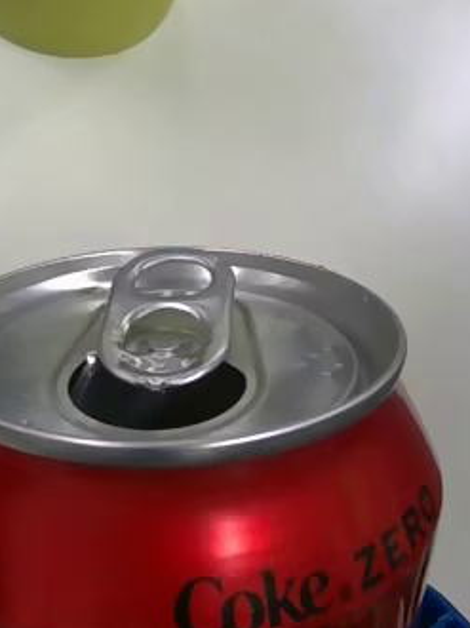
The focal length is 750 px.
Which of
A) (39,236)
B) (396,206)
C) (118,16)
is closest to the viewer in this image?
(39,236)

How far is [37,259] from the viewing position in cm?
43.7

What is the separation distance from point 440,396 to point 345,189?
0.499 feet

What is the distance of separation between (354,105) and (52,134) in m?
0.219

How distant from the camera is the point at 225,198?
0.489 metres

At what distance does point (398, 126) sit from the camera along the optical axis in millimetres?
552

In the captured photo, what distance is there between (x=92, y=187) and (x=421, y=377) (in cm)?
23.9

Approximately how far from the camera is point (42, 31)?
0.470m

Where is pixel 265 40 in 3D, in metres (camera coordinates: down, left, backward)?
(-0.197, -0.021, -0.549)

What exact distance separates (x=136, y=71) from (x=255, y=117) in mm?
87

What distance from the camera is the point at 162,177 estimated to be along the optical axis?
482 mm

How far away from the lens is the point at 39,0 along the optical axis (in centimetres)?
44.5

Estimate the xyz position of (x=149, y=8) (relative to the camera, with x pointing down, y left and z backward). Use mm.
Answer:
(-198, 56, -486)

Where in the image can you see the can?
(170,541)

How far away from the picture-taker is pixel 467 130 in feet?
1.869

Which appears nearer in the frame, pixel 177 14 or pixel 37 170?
pixel 37 170

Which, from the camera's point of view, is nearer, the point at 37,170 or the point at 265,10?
the point at 37,170

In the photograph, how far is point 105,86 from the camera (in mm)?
496
